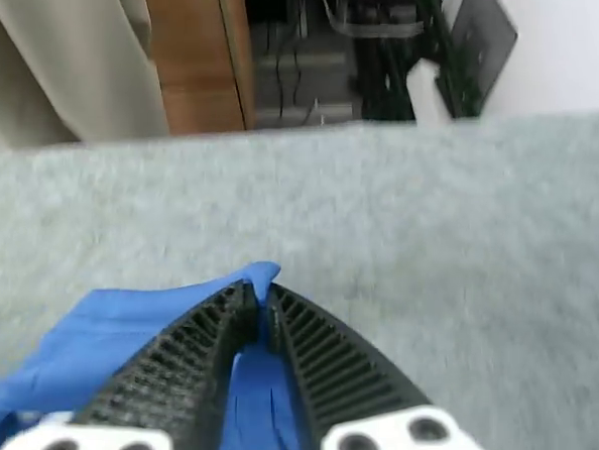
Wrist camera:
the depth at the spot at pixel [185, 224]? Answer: 34.3 cm
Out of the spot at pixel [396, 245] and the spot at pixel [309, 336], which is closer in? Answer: the spot at pixel [309, 336]
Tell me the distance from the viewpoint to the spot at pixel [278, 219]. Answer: 33.6 cm
